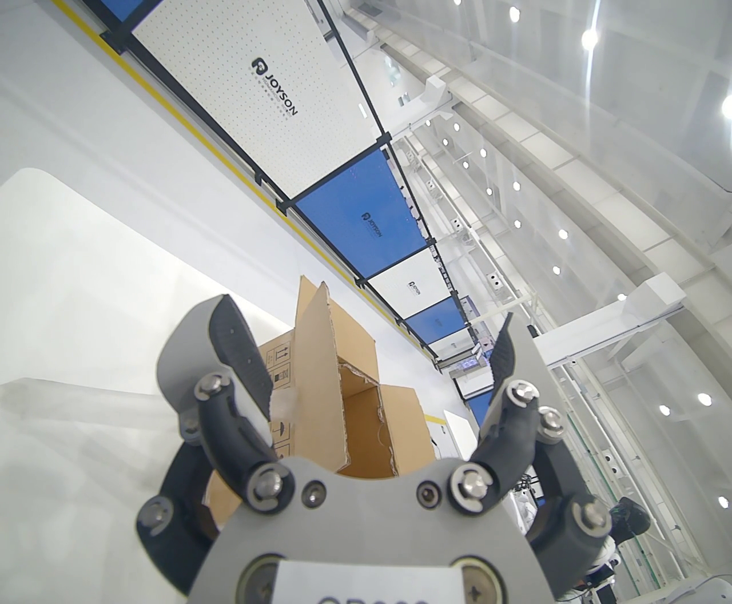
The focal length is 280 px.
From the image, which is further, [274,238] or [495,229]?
[495,229]

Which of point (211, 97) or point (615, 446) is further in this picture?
point (615, 446)

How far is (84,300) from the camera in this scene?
0.329 m

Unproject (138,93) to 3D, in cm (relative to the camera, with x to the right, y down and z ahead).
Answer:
(-136.5, -121.9, 146.5)

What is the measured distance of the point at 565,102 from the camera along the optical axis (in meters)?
6.465

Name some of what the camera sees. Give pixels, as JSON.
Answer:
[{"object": "box", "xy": [342, 401]}]

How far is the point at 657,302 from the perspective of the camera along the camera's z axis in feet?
17.287

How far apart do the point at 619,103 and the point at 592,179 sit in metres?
1.747

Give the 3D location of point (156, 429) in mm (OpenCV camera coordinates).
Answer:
(-283, 167, 344)

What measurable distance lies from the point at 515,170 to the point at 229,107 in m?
8.350

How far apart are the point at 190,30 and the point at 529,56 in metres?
8.556

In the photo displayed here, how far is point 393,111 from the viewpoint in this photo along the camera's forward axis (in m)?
7.821

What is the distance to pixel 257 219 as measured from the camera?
207.1 centimetres

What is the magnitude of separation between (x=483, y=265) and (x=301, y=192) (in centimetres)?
667.5

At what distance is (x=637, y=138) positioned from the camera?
5.534 m

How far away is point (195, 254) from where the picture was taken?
1387 millimetres

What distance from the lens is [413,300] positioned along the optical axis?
4215mm

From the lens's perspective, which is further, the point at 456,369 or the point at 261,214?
the point at 456,369
